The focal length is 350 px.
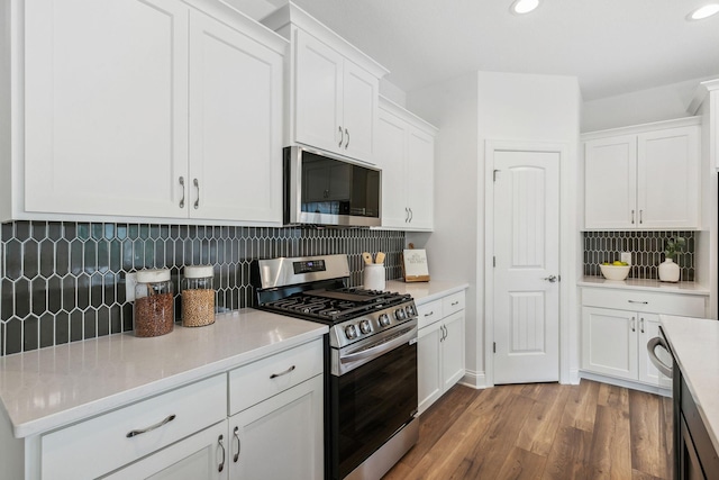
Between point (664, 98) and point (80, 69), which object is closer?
point (80, 69)

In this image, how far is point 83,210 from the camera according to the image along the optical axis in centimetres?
114

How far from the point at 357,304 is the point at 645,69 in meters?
3.23

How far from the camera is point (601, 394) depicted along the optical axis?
114 inches

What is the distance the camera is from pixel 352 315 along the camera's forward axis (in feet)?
5.59

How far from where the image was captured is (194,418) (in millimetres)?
1094

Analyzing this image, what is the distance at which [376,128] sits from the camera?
2.37 meters

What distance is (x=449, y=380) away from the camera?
9.12ft

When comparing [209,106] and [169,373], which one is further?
[209,106]

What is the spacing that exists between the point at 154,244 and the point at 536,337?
302 cm

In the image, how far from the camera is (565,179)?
3.07 m

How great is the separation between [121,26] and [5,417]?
4.14 feet

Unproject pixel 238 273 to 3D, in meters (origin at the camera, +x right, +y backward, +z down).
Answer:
(-0.65, -1.90, 0.18)

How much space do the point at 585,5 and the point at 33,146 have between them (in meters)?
2.89

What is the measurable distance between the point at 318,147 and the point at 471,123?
177 cm

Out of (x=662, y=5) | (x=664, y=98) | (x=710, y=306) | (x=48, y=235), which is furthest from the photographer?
(x=664, y=98)

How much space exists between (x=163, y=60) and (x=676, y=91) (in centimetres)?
421

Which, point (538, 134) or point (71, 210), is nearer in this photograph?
point (71, 210)

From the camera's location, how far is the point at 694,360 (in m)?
1.06

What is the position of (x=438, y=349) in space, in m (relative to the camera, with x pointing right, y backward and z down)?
(0.59, -2.60, 0.81)

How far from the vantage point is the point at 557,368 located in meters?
3.09

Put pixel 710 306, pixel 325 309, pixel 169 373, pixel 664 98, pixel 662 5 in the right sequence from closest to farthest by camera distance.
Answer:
1. pixel 169 373
2. pixel 325 309
3. pixel 662 5
4. pixel 710 306
5. pixel 664 98

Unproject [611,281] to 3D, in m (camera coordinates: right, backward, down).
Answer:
(2.32, -3.22, 0.38)
